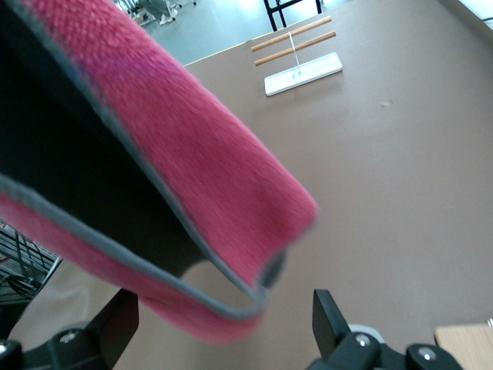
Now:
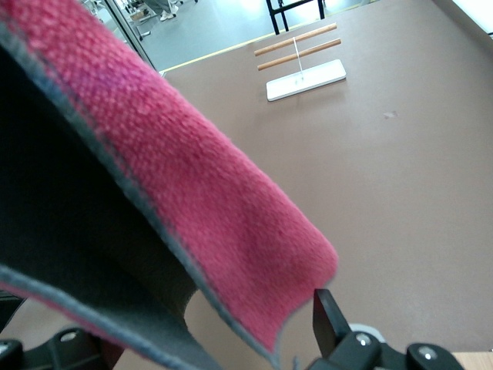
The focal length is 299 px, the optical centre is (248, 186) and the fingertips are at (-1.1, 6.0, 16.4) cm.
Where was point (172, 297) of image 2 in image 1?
[169, 263]
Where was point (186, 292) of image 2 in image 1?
[183, 259]
